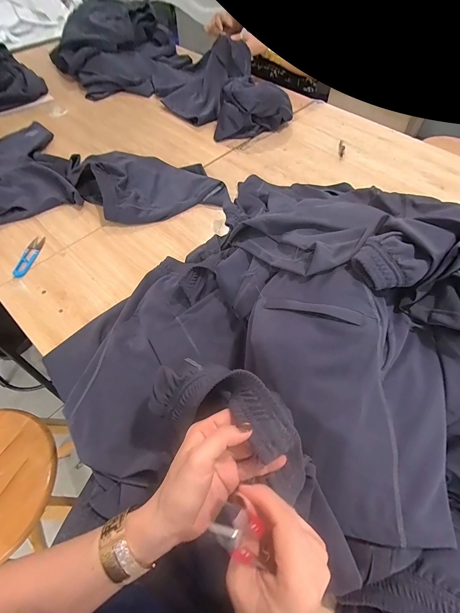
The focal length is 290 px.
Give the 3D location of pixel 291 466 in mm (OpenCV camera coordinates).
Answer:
(64, 167, 306)

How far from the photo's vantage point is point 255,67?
3.693ft

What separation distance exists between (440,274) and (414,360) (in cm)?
11.1

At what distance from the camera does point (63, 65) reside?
108.1 centimetres

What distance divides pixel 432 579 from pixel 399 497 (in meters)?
0.077

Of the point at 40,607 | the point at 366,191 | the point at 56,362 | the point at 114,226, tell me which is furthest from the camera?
the point at 114,226

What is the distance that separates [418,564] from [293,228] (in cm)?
43.3

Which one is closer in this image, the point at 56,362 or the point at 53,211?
the point at 56,362

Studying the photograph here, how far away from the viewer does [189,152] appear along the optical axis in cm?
89.1

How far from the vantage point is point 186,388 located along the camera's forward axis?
33.6 cm

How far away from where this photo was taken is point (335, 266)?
380 millimetres

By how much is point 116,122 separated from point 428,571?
1263 millimetres

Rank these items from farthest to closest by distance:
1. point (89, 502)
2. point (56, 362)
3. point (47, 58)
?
point (47, 58)
point (56, 362)
point (89, 502)

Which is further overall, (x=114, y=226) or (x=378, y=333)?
(x=114, y=226)

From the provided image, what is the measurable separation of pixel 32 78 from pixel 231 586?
1.377m

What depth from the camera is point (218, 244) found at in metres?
0.602

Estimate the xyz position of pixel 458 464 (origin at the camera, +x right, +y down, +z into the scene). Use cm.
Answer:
(26.8, 18.6, 34.2)

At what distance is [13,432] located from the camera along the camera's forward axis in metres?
0.606

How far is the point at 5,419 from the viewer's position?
620 mm

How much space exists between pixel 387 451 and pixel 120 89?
4.281 ft

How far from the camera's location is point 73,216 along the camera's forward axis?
72.2 centimetres

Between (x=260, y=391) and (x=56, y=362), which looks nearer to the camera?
(x=260, y=391)

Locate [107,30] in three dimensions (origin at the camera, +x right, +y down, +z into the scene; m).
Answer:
(-0.443, -0.994, 1.048)
